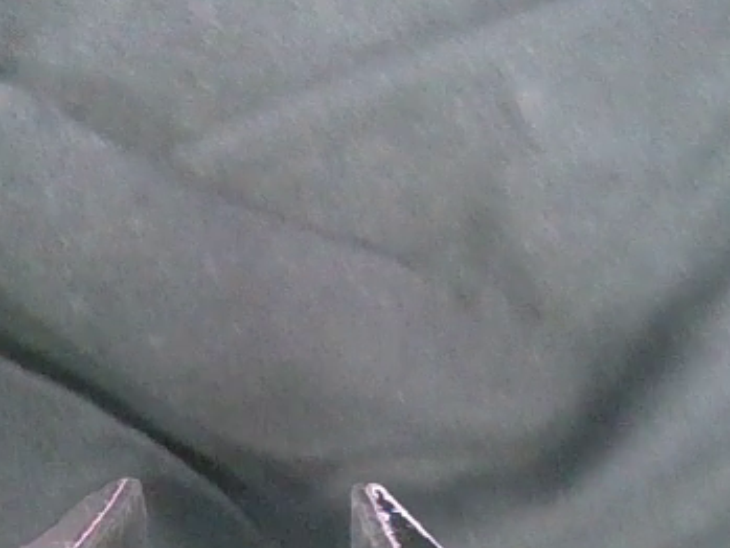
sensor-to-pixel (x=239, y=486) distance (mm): 169
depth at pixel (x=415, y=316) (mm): 176
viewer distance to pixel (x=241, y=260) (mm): 169
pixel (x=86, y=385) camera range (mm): 160
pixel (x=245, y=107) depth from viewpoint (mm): 169
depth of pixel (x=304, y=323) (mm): 172
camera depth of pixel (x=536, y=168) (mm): 178
